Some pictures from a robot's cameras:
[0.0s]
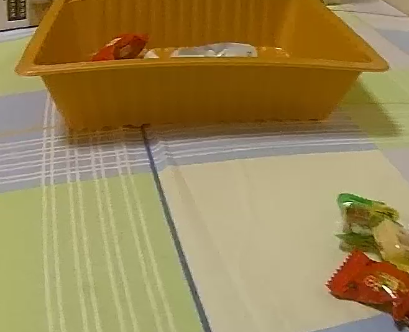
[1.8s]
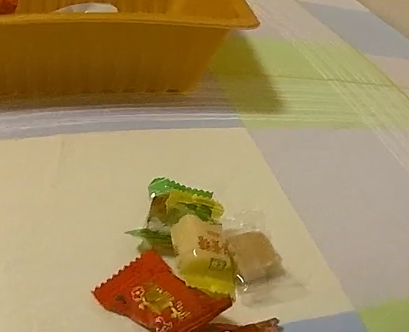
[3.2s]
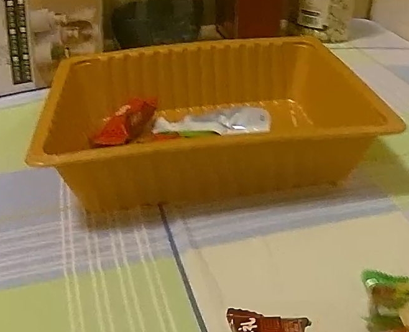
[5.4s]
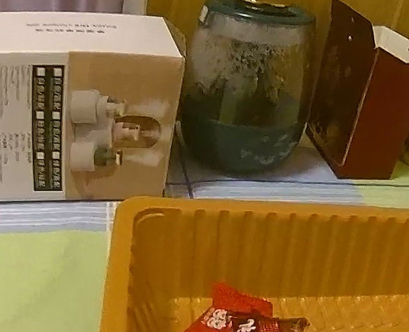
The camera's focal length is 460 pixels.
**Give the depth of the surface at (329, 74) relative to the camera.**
49.5 centimeters from the camera.

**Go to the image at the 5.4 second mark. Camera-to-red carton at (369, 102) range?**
The camera is 43.0 centimeters from the red carton at (369, 102).

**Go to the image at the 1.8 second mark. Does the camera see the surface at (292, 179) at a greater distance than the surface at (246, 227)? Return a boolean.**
True

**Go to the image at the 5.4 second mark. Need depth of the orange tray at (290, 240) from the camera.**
Around 30.6 centimeters.

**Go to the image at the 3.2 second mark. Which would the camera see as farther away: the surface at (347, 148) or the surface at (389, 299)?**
The surface at (347, 148), by depth.

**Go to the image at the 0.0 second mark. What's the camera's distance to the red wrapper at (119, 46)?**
I'd estimate 42.6 centimeters.

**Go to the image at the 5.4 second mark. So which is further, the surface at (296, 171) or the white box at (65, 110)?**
That's the surface at (296, 171).

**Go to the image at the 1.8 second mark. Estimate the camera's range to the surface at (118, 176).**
24.8 centimeters from the camera.

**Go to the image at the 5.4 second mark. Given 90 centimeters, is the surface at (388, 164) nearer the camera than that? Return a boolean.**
True

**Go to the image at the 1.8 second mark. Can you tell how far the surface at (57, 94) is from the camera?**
Maybe 30.8 centimeters.

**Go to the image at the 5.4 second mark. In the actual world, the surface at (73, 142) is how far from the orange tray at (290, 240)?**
Roughly 18.6 centimeters in a straight line.

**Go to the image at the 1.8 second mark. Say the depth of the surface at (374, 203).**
25.9 centimeters.

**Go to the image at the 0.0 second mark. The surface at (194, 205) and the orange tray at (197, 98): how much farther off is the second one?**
5.5 centimeters more distance.

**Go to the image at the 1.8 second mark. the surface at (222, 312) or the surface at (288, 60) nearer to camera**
The nearer one is the surface at (222, 312).

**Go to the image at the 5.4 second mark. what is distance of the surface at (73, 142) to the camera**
The depth is 36.4 centimeters.

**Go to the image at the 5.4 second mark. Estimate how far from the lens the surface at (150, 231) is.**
Its depth is about 29.0 centimeters.

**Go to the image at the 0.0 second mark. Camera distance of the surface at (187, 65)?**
Depth: 31.8 centimeters.

